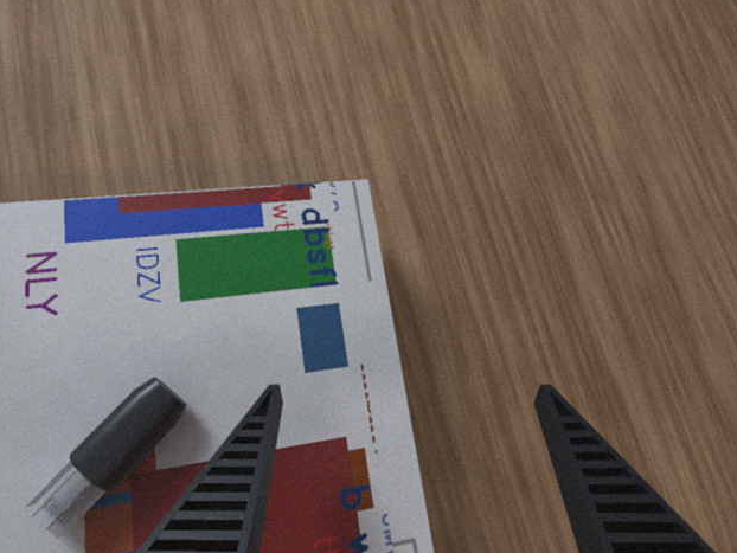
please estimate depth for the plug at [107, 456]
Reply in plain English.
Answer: Looking through the camera, the plug at [107, 456] is about 0.125 meters away.
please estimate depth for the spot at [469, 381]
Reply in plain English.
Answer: Looking through the camera, the spot at [469, 381] is about 0.199 meters away.
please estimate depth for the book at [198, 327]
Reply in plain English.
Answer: Looking through the camera, the book at [198, 327] is about 0.150 meters away.
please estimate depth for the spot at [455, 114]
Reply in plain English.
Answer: Looking through the camera, the spot at [455, 114] is about 0.235 meters away.
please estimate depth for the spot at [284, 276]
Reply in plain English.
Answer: Looking through the camera, the spot at [284, 276] is about 0.160 meters away.
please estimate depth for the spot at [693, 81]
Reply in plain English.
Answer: Looking through the camera, the spot at [693, 81] is about 0.271 meters away.
